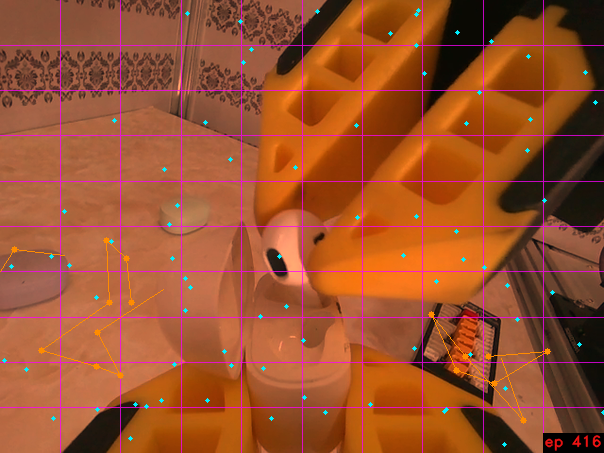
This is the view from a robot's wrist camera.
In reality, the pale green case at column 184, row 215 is 2.1 inches wide.
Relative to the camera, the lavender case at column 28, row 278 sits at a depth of 10.6 inches.
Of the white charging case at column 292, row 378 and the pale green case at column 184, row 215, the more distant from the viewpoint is the pale green case.
